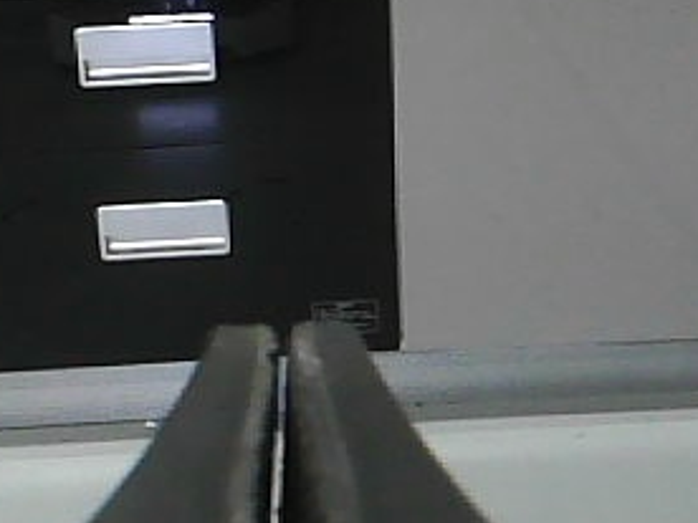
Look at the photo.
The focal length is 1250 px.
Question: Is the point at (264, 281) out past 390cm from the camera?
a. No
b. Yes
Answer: a

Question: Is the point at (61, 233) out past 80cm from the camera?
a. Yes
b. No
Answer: a

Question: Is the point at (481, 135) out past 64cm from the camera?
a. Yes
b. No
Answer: a

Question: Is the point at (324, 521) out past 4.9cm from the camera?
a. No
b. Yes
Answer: b

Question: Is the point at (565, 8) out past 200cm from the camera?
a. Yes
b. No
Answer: b

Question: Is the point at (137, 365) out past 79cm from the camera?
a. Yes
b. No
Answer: a

